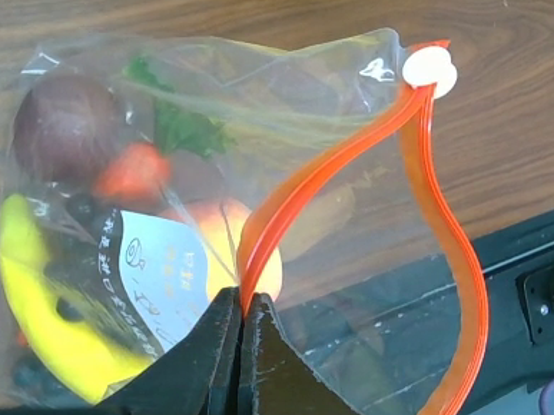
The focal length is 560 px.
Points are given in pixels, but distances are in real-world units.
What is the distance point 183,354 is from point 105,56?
12.06 inches

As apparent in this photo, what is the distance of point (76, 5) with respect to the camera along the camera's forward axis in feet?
1.17

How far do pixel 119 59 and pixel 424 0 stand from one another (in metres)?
0.27

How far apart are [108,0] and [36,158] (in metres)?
0.12

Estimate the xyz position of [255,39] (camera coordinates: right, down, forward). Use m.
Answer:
(-0.016, -0.124, 0.410)

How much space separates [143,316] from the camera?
29.2cm

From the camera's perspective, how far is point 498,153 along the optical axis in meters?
0.52

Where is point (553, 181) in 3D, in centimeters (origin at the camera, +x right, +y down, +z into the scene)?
(27.5, -2.6, 55.2)

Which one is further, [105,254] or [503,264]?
[503,264]

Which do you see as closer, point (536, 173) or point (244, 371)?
point (244, 371)

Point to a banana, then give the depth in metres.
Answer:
[46,306], 0.292 metres

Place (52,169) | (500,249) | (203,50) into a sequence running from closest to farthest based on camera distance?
(52,169) → (203,50) → (500,249)

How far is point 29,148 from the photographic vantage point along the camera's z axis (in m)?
0.33

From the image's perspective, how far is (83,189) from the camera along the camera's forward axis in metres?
0.33

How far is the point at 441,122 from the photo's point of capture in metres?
0.49

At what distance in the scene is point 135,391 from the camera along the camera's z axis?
8.2 cm

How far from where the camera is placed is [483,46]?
508 mm

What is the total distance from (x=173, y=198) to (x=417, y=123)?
184 mm

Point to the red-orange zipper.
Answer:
(289, 198)
